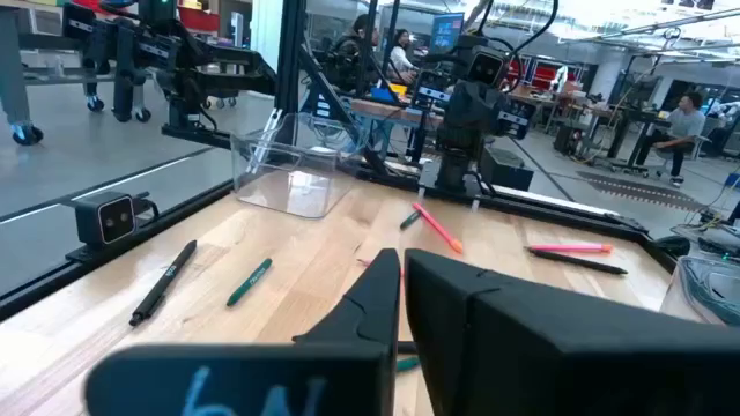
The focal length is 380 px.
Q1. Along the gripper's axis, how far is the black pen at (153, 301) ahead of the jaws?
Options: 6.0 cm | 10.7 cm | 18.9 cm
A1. 18.9 cm

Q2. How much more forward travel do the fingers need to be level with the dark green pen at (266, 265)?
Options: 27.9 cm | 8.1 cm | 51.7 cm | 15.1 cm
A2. 27.9 cm

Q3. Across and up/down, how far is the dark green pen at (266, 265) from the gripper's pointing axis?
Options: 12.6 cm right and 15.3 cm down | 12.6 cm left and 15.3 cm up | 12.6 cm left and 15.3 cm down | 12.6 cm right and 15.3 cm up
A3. 12.6 cm left and 15.3 cm down

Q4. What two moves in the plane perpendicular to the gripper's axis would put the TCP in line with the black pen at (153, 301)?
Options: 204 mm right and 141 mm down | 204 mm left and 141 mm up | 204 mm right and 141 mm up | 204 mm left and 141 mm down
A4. 204 mm left and 141 mm down

